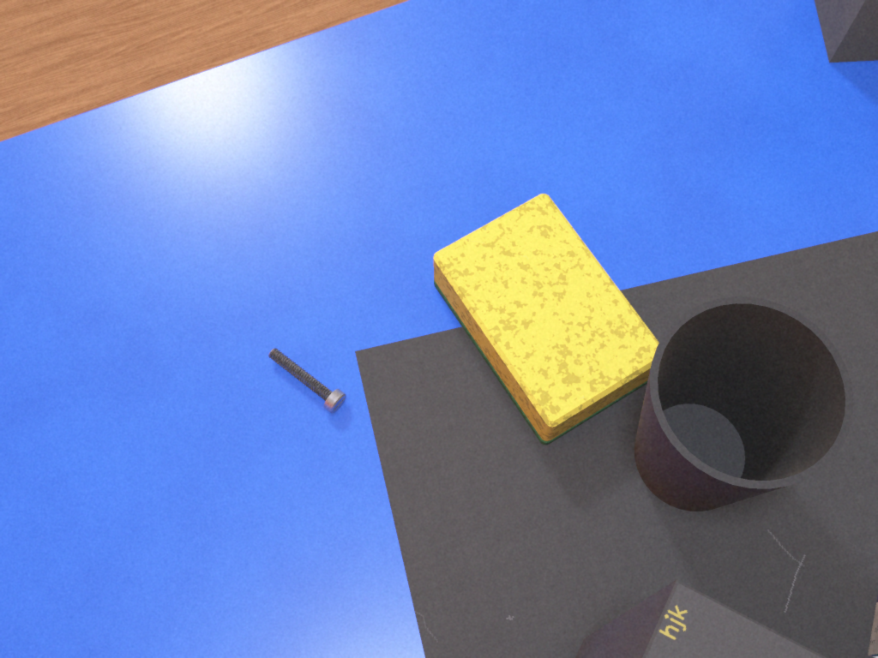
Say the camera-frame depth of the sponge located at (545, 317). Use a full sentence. From where the picture was taken, the sponge located at (545, 317) is about 46.0cm away.
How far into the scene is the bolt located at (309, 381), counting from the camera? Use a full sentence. The distance between the lens and the bolt located at (309, 381) is 47.7cm.
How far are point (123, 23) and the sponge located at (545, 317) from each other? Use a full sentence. The distance of point (123, 23) from the sponge located at (545, 317) is about 136.4cm.
